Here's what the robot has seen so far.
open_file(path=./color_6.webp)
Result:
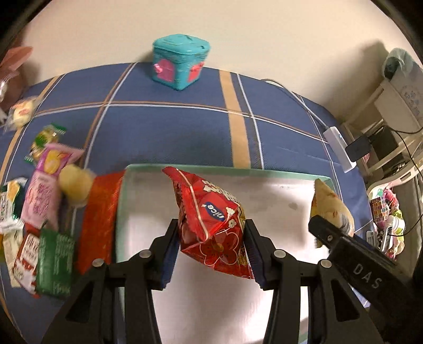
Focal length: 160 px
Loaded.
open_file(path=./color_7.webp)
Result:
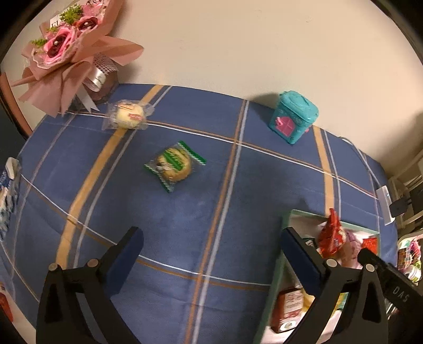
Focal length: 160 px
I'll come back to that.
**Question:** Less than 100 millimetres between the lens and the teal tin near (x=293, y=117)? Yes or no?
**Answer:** No.

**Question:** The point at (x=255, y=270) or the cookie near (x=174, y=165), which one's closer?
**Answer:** The point at (x=255, y=270).

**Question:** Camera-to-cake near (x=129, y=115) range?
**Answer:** 252 millimetres.

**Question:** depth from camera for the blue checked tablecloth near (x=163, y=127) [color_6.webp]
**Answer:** 203 millimetres.

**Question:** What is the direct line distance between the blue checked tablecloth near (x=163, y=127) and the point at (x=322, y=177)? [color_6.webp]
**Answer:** 249 millimetres.

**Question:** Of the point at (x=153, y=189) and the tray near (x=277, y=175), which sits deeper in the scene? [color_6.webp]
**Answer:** The tray near (x=277, y=175).

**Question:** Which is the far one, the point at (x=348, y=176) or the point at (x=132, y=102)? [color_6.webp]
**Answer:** The point at (x=348, y=176).

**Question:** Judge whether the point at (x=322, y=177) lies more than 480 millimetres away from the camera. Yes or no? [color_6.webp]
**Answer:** No.

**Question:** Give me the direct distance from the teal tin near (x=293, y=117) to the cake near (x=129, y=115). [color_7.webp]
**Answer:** 303 millimetres.

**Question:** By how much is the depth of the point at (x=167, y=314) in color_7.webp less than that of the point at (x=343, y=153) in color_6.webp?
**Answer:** 130 millimetres.

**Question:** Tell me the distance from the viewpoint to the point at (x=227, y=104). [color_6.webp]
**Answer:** 254 millimetres.

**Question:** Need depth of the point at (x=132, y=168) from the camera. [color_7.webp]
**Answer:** 245 millimetres.

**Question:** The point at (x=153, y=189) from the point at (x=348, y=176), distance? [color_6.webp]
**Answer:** 422 millimetres.

